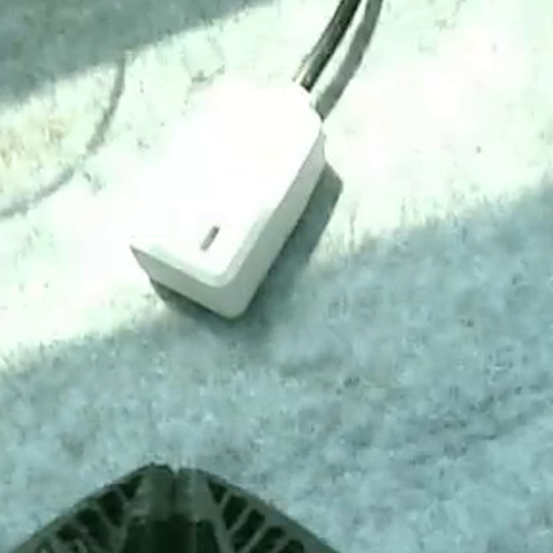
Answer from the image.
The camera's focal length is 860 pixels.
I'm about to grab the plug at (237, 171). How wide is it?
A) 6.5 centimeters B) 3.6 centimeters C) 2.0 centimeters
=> B)
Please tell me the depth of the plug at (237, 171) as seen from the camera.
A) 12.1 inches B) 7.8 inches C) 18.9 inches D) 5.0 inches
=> B)
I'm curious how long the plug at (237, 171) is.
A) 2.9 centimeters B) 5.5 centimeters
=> B)
